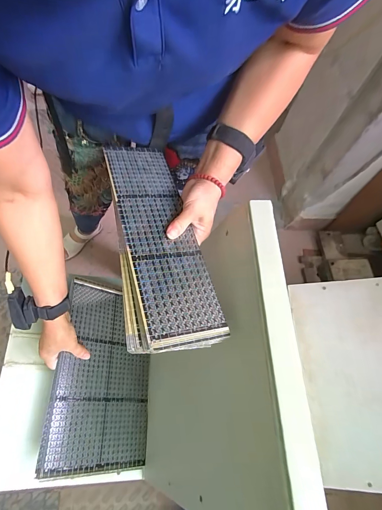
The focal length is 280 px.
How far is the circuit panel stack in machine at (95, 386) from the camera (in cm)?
57.0
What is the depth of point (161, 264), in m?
0.393
